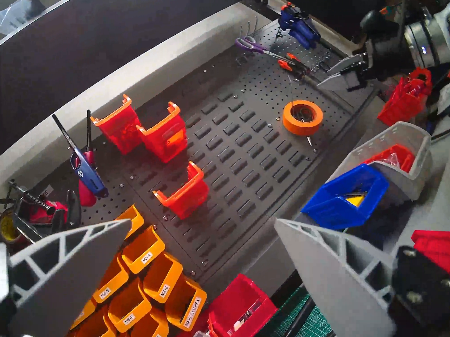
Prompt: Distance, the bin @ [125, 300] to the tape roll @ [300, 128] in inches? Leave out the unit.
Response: 25.3

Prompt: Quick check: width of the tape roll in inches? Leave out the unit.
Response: 4.4

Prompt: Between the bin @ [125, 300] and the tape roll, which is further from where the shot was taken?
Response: tape roll

